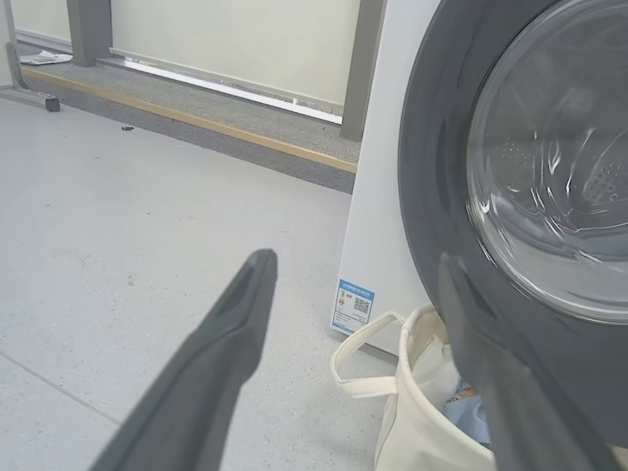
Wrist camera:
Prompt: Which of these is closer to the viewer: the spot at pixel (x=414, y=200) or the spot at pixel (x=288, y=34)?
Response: spot at pixel (x=414, y=200)

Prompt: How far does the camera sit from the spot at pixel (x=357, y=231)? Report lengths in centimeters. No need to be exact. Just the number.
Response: 61

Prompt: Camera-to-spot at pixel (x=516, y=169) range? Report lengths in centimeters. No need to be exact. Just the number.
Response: 49

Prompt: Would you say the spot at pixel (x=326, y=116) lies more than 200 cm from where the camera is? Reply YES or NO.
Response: NO

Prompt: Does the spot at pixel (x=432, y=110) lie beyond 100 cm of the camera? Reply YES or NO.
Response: NO

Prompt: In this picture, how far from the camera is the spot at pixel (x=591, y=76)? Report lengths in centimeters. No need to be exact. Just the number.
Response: 41

